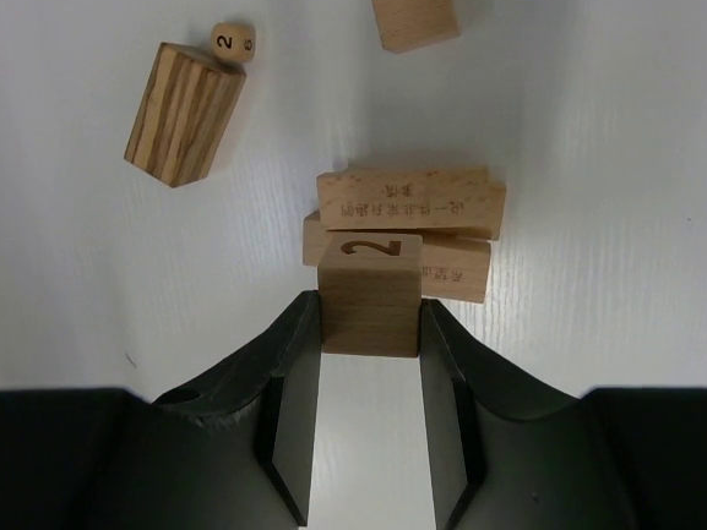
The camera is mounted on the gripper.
Query: How far away does the wood cube at (191,92) sit from the point where this was shot?
a: 21.3 cm
b: 12.0 cm
Result: a
Query: How long is it, the wood cube at (191,92)?
a: 2.9 cm
b: 6.2 cm
Result: b
